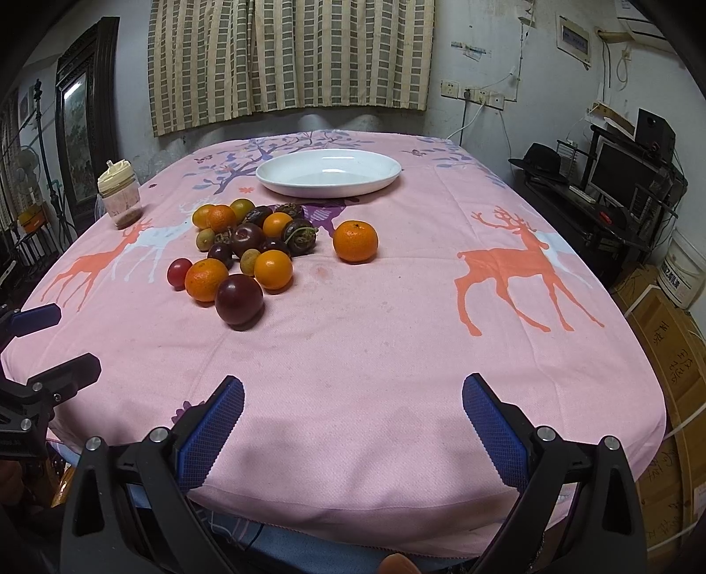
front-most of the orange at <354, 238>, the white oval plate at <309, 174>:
orange
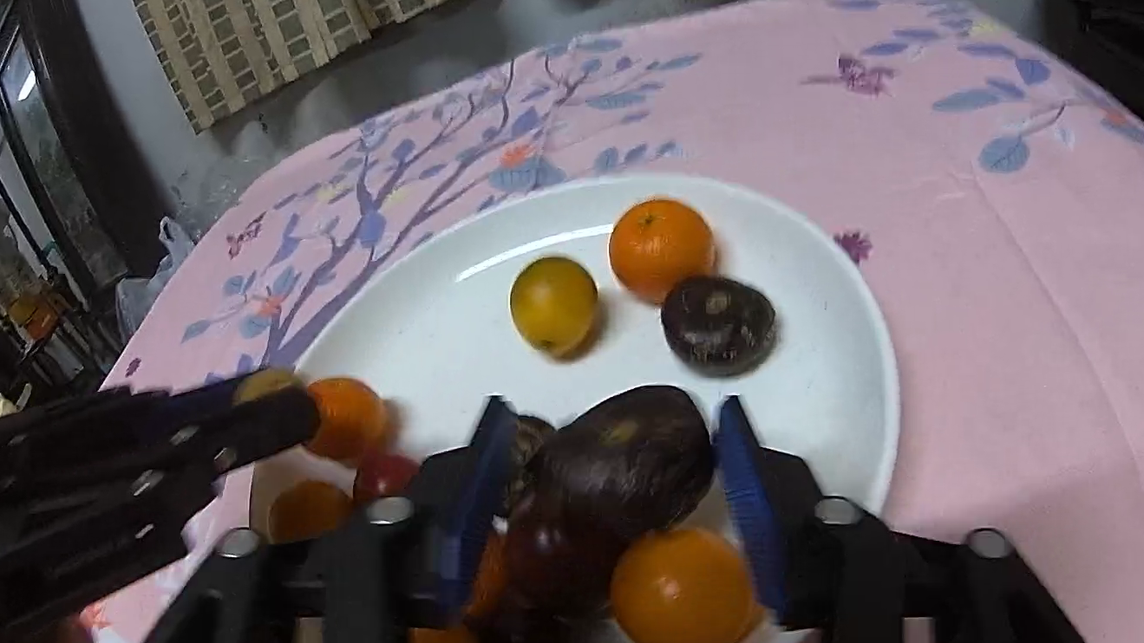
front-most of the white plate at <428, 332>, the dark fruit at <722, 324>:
dark fruit
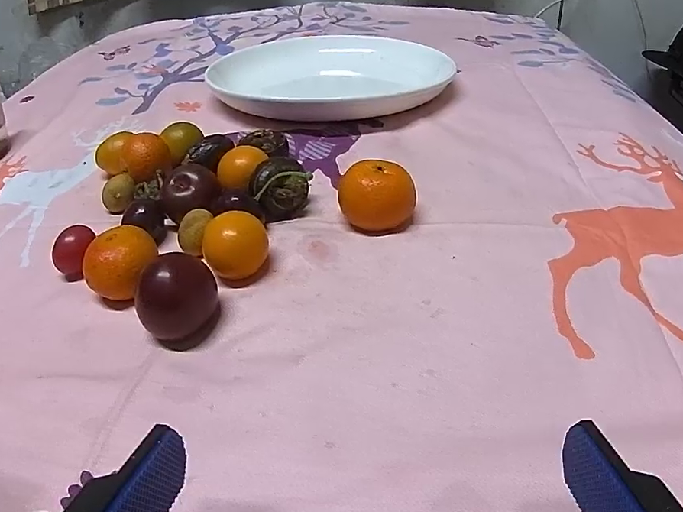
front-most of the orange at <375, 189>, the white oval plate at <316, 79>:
orange
